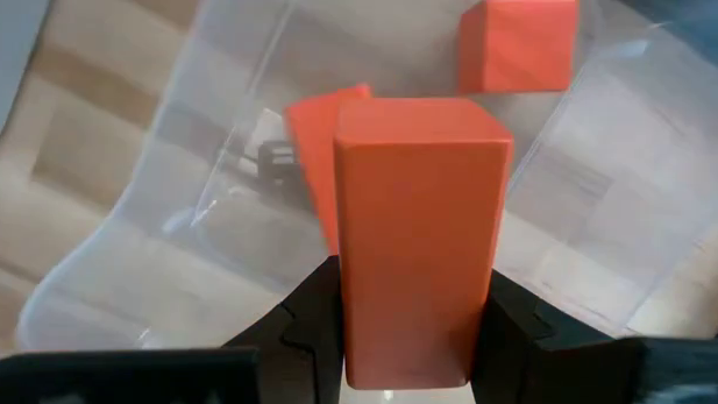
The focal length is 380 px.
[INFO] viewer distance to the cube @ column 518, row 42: 12 cm
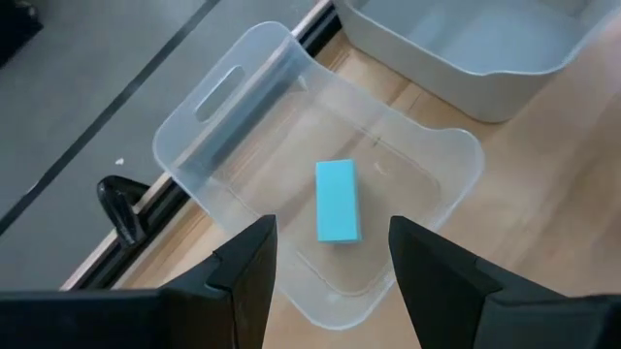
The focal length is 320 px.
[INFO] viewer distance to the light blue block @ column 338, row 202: 23 cm
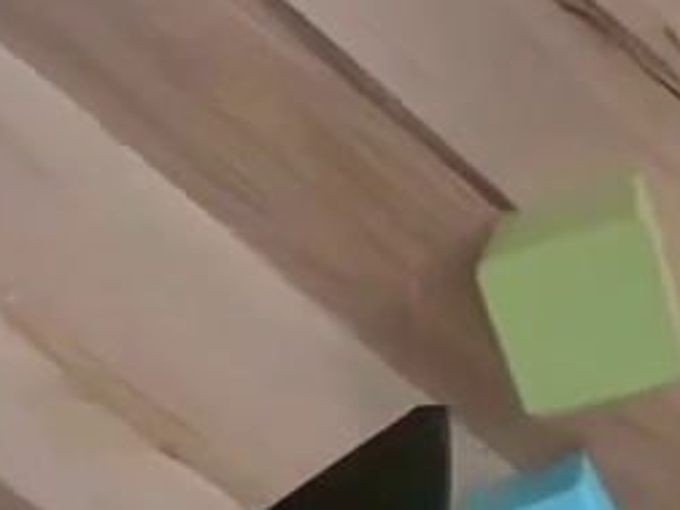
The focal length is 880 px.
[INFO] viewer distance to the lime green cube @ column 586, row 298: 14 cm
